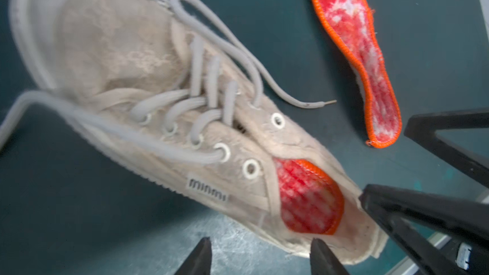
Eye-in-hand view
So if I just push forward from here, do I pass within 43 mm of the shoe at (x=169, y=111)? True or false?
False
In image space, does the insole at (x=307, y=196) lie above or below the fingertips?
The insole at (x=307, y=196) appears above the fingertips in the shot.
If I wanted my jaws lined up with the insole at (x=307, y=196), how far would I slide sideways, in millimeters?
Approximately 28 mm right.
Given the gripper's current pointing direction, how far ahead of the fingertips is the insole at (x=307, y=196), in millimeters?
30 mm in the pointing direction.
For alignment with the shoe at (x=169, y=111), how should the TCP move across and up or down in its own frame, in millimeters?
Move 47 mm left and 59 mm up.
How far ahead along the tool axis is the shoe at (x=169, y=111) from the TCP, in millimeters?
Something like 31 mm.
